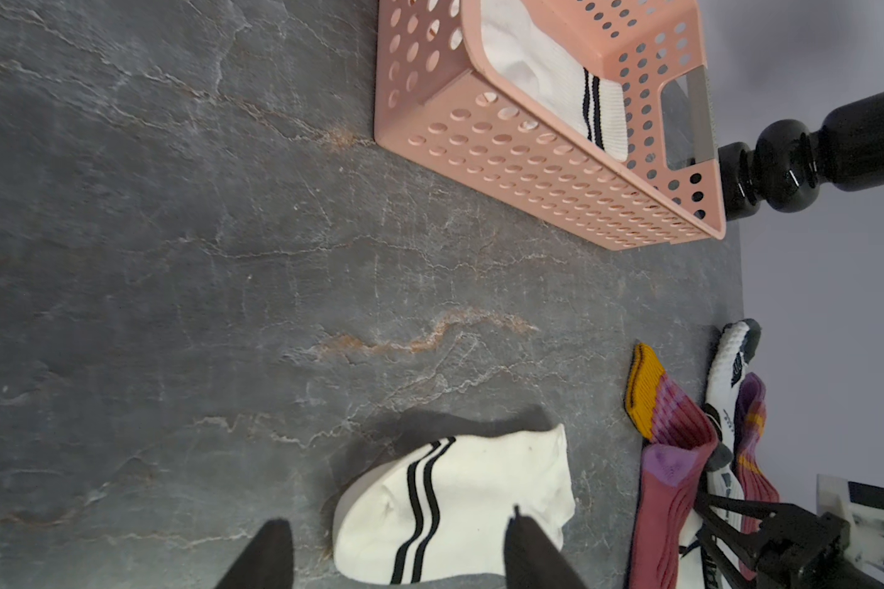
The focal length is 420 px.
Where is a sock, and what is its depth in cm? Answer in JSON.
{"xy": [425, 514], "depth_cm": 21.6}
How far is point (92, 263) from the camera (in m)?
0.150
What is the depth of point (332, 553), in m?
0.186
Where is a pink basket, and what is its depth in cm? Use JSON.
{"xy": [458, 121], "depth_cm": 20.2}
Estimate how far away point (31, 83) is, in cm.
14.6
